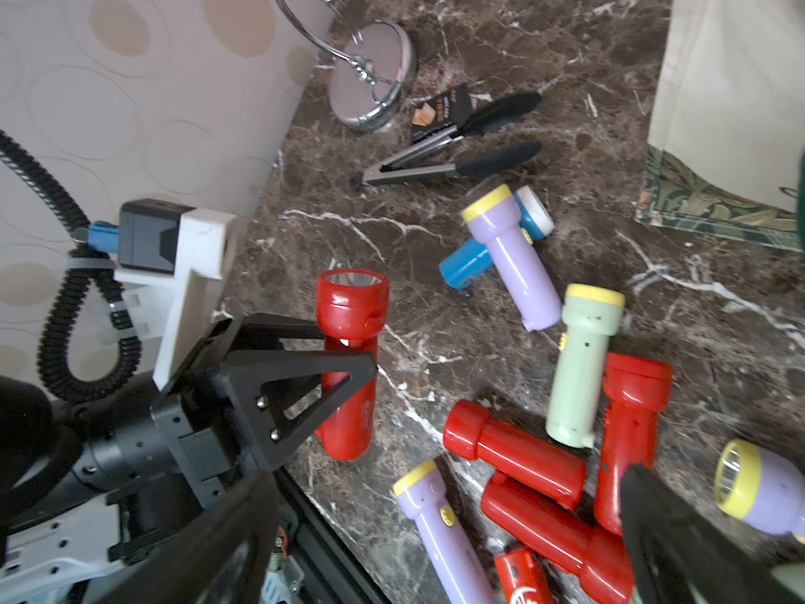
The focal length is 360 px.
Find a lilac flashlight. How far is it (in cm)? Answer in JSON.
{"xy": [493, 212], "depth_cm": 29.0}
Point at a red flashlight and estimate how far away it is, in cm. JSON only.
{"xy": [637, 380], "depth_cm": 25.9}
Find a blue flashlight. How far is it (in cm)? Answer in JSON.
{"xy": [468, 263], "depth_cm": 35.0}
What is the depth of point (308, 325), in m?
0.25
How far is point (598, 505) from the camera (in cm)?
26.8
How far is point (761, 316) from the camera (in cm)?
26.4
